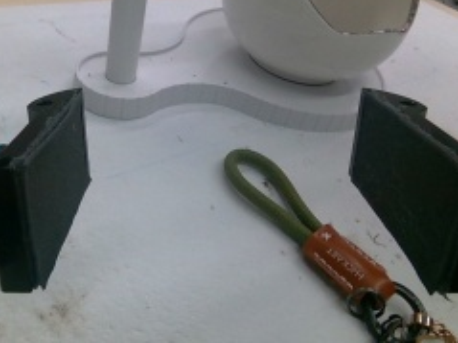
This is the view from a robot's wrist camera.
[request] The orange tag — how wide is it in reality?
[reply] Somewhere near 0.019 m.
